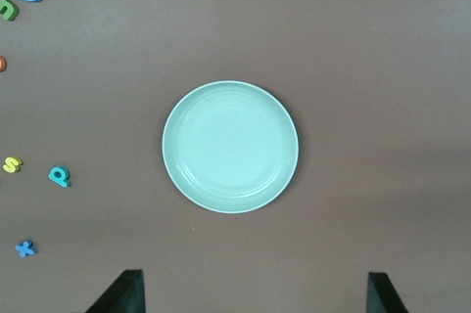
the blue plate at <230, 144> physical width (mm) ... 200
